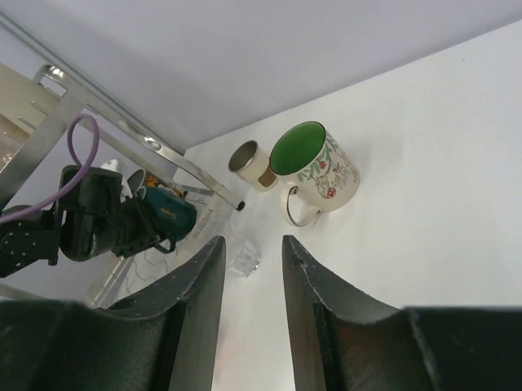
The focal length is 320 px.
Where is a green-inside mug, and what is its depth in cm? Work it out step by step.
Position in the image: (321, 185)
Opposite edges: (287, 131), (329, 211)
Apparent size = √((329 - 287)² + (211 - 131)²) = 90 px
Physical size ≈ 14.4 cm
Distance = focal length × physical size / apparent size = 320 × 14.4 / 90 = 51.2 cm
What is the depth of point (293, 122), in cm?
72.9
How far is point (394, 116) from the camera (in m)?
0.535
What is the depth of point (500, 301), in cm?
30.7
